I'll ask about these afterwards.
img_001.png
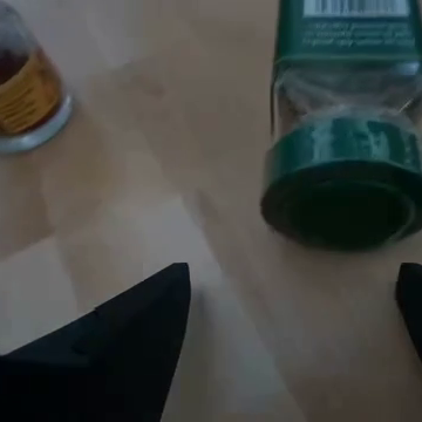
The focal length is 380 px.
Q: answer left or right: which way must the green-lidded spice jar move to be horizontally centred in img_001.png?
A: left
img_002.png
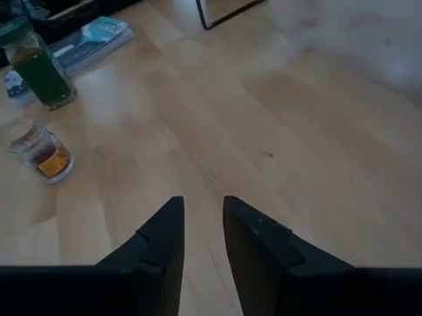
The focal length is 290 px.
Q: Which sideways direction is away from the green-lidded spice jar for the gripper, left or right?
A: right
